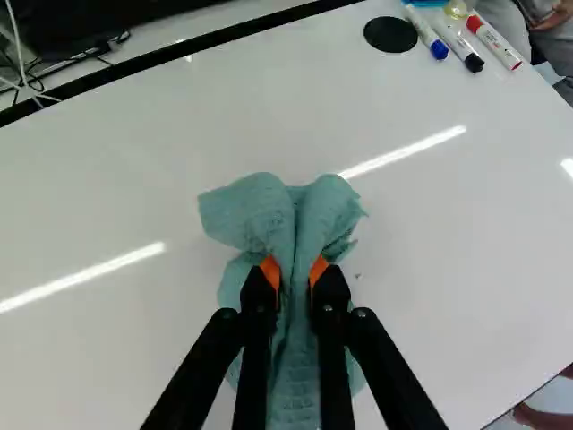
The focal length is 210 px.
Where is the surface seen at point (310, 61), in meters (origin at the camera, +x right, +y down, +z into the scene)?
(0.026, -0.256, 0.335)

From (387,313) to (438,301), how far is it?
0.194ft

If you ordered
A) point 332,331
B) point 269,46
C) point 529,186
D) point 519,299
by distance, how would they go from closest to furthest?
1. point 332,331
2. point 519,299
3. point 529,186
4. point 269,46

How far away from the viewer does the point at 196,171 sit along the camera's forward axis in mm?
280

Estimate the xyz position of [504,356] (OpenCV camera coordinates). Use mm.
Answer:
(220, 138, 216)

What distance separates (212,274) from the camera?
24.2 cm

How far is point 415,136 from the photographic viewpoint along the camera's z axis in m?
0.295

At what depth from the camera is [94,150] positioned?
289 millimetres

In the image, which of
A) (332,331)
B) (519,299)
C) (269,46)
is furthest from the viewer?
(269,46)

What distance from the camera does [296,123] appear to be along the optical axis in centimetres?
30.2

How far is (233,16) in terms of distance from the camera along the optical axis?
14.24 inches

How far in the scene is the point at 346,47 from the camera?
1.130ft

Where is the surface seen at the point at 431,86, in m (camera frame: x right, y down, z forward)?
(0.209, -0.209, 0.321)

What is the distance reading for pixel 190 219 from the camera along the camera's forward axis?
261 millimetres

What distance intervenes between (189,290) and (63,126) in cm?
31.2

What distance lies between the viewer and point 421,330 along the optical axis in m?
0.224

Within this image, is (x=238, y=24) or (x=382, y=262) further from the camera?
(x=238, y=24)

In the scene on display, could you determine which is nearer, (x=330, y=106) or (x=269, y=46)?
(x=330, y=106)

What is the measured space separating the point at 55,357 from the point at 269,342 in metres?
0.270

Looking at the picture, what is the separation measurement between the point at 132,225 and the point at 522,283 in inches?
18.13

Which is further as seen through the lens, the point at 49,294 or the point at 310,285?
the point at 49,294

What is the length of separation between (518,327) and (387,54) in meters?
0.412

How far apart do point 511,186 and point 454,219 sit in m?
0.098
